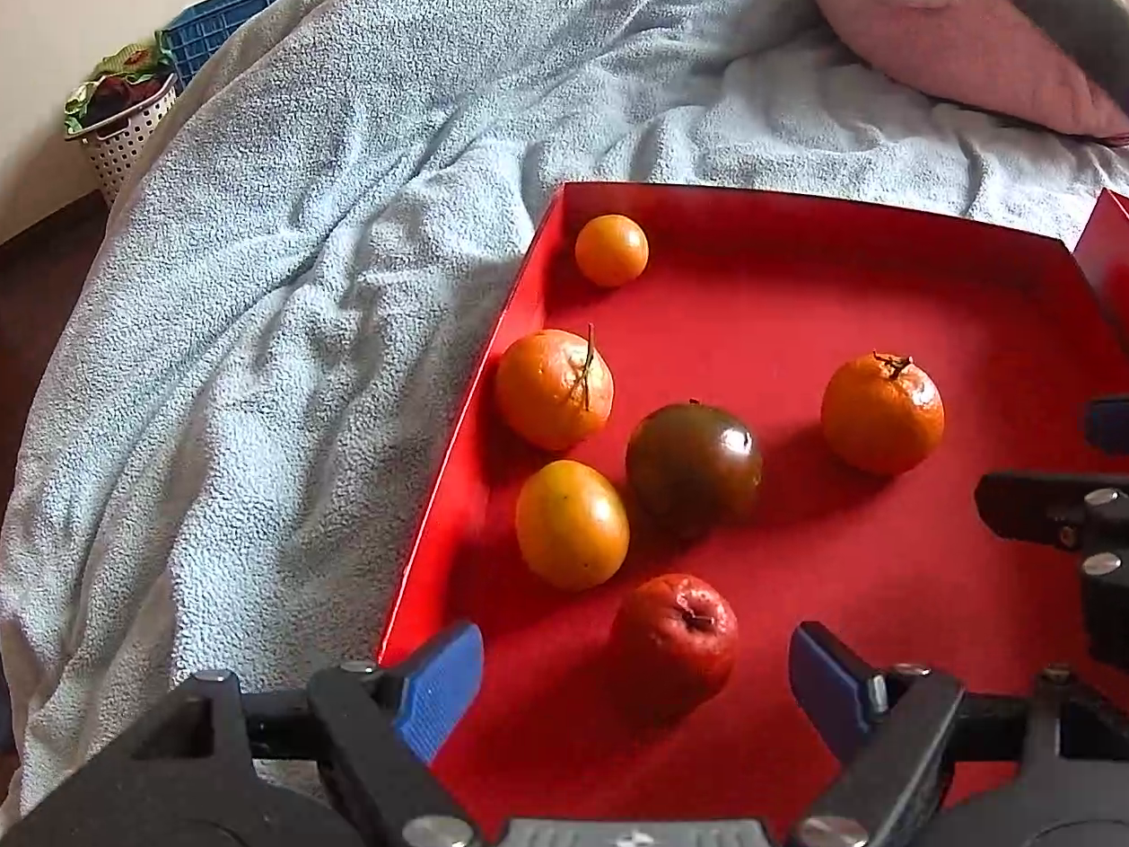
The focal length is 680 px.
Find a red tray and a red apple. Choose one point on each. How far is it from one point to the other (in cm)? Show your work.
Red tray: at (756, 293), depth: about 27.4 cm
Red apple: at (676, 633), depth: about 15.4 cm
Gap across the image: about 12.1 cm
Depth gap = 27.4 - 15.4 = 12.0 cm
Straight-line distance = sqrt(gap across the image^2 + depth gap^2) = sqrt(12.1^2 + 12.0^2) = 17.0 cm
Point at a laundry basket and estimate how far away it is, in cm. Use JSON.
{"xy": [112, 143], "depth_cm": 108.1}
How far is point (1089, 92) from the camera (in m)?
0.410
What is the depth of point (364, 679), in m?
0.101
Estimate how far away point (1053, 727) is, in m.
0.070
